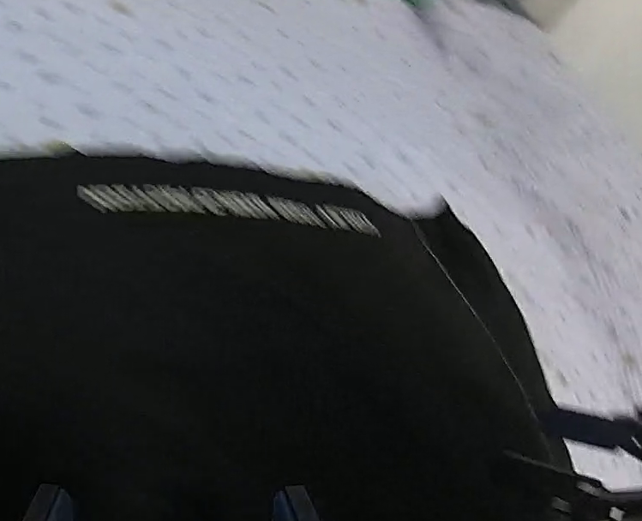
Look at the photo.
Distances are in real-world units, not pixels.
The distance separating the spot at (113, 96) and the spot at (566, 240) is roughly 582 millimeters.
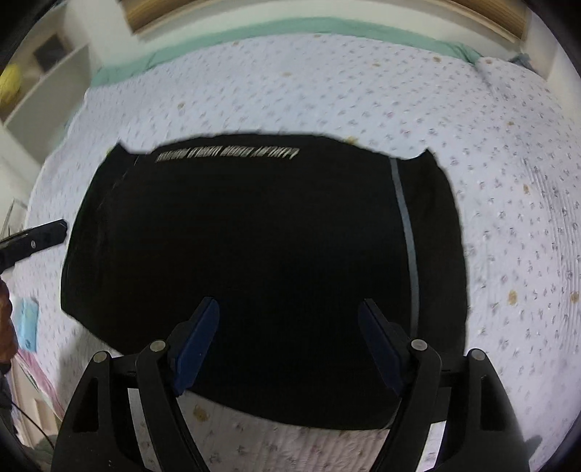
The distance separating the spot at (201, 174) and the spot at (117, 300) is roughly 185 millimeters.
